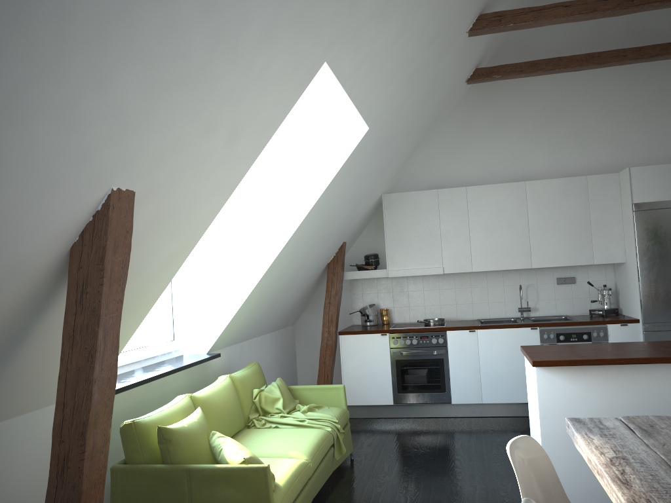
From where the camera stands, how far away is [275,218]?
176 inches

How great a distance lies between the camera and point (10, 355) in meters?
2.26

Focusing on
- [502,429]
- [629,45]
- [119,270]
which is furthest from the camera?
[629,45]

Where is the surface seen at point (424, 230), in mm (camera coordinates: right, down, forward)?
(959, -228, 6231)

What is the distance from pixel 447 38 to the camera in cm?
457

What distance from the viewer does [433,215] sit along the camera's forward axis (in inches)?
245

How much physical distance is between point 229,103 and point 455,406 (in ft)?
14.5

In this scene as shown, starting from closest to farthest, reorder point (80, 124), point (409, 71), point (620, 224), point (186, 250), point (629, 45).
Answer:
point (80, 124)
point (186, 250)
point (409, 71)
point (620, 224)
point (629, 45)

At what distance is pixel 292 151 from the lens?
4469 millimetres

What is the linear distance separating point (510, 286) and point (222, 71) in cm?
498

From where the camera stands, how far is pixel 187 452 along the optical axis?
296cm

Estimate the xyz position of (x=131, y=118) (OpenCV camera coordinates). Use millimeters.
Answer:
(-687, -446, 1954)

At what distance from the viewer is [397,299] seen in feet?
22.1

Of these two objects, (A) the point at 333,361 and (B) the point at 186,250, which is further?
(A) the point at 333,361

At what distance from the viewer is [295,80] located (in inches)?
110

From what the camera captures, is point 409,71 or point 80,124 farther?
point 409,71

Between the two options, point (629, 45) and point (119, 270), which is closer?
point (119, 270)

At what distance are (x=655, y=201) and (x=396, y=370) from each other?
2.98 metres

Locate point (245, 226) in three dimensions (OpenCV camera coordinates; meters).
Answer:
(-0.70, -0.20, 4.53)

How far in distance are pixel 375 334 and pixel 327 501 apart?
2338 mm

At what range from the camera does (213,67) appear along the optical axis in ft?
7.09

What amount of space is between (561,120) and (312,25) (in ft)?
15.2

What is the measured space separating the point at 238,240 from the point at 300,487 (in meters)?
2.01
